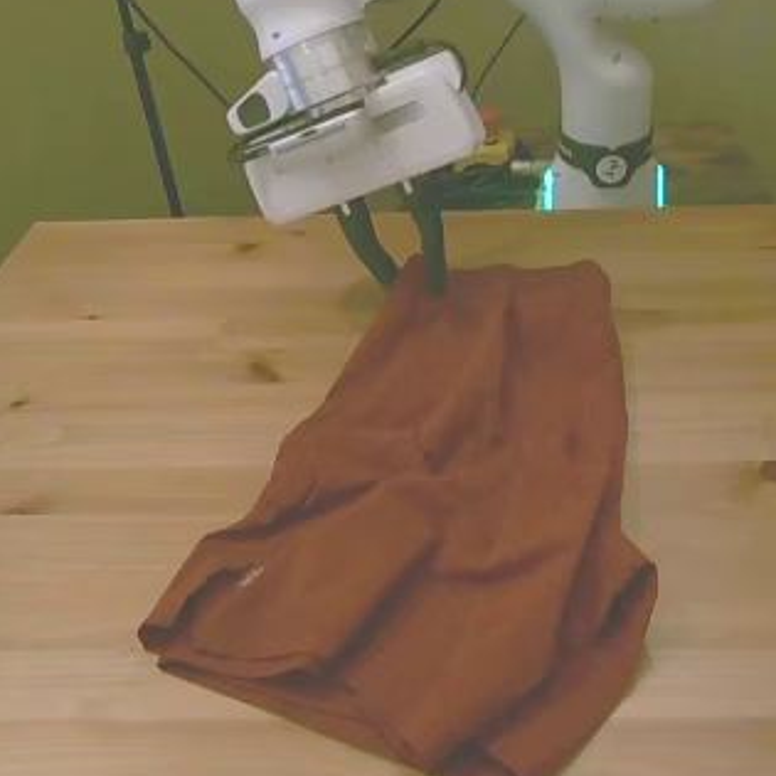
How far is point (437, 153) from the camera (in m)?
0.744
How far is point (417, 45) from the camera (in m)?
0.730
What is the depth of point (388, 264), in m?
0.815
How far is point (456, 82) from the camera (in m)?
0.735
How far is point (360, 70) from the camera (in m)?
0.734
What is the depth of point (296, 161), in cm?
78.3
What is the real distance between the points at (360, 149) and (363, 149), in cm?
0.2
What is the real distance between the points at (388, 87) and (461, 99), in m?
0.057
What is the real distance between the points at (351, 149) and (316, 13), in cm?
10.7
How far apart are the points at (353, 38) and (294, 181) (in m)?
0.130
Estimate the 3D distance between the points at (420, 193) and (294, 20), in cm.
16.2
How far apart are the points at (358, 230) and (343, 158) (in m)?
0.062
